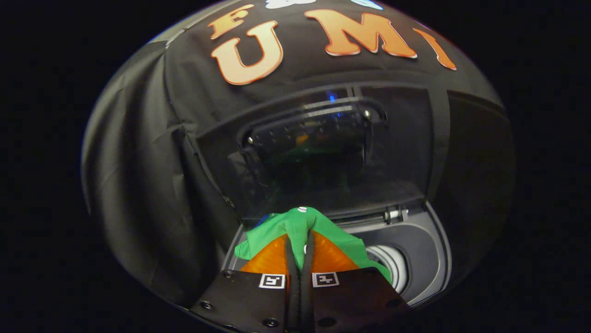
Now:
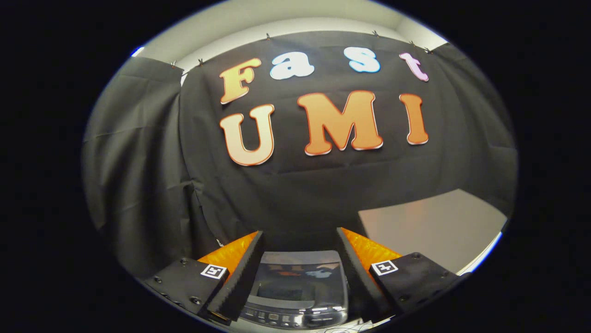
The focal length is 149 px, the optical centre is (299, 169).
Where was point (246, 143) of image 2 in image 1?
[246, 59]
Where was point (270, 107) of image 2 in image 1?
[272, 22]
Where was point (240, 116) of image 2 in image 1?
[235, 40]
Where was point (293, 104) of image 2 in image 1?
[299, 18]
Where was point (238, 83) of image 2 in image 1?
[230, 21]
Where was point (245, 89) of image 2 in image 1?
[239, 21]
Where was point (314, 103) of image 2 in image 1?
[325, 14]
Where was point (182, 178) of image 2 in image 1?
[169, 123]
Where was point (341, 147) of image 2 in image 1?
[372, 49]
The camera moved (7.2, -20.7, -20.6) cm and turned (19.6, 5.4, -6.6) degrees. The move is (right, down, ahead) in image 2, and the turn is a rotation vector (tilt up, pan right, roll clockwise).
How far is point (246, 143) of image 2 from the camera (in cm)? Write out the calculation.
Match in image 1: (246, 59)
Lens distortion: too large to triangulate
Depth: about 73.0 cm
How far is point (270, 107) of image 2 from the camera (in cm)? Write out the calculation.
Match in image 1: (272, 22)
Lens distortion: too large to triangulate
Depth: about 67.1 cm
